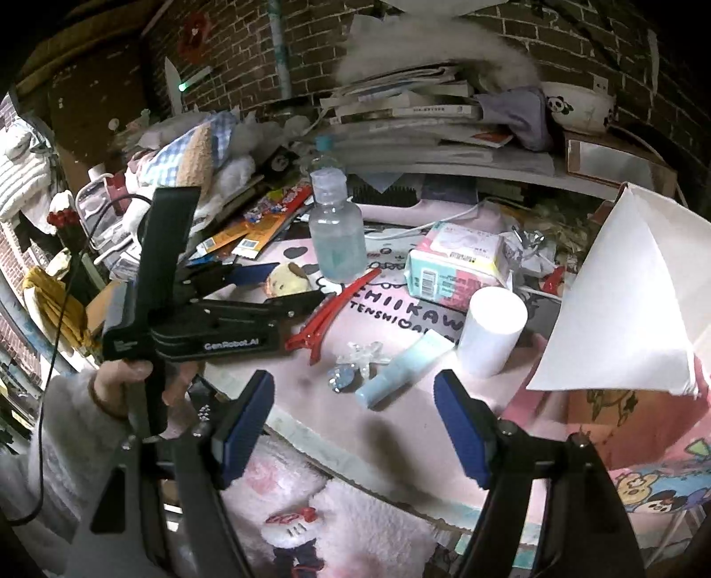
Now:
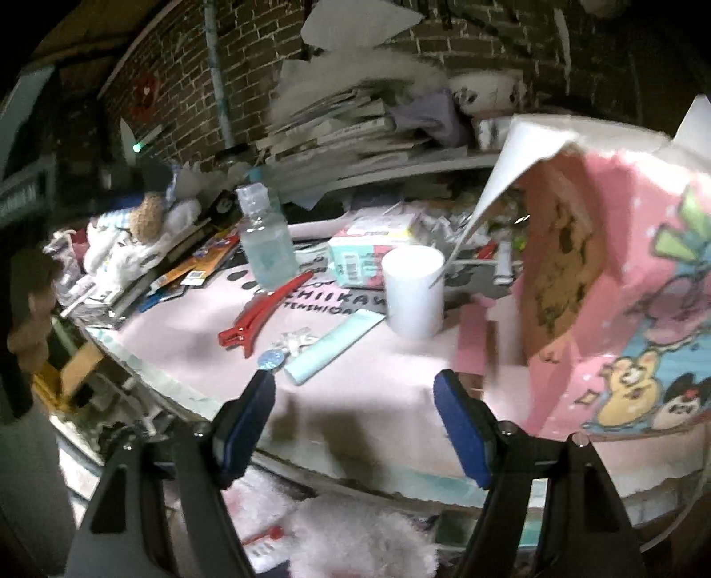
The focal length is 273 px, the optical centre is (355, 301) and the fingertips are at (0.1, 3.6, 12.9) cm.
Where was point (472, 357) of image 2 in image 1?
[521, 412]
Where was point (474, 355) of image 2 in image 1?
[523, 412]
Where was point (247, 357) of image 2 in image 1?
[312, 364]
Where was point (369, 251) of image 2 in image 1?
[450, 274]
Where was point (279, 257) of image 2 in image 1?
[350, 254]
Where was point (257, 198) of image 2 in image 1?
[333, 189]
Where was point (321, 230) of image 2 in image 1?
[390, 216]
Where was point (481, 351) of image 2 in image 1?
[531, 410]
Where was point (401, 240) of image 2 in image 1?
[486, 272]
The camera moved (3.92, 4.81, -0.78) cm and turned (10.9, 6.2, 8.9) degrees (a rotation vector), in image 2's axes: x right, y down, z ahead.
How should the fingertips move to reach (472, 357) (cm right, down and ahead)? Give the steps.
In image 1: (521, 412)
Lens distortion: too large to triangulate
Depth ≈ 13.8 cm
Right of the camera ≈ 6.5 cm
Down from the camera ≈ 3.1 cm
From the fingertips = (right, down, depth) - fingertips = (6.5, 3.1, 13.8) - (0.1, 3.6, 12.9) = (6.4, -0.5, 0.9) cm
Would the fingertips close on that exact spot? no
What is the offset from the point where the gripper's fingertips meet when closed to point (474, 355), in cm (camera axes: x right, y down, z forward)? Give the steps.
In image 1: (523, 412)
Lens distortion: too large to triangulate
Depth ≈ 13.9 cm
Right of the camera ≈ 6.6 cm
Down from the camera ≈ 3.0 cm
From the fingertips = (right, down, depth) - fingertips = (6.6, 3.0, 13.9) - (0.1, 3.6, 12.9) = (6.5, -0.6, 1.0) cm
Would the fingertips close on that exact spot? no
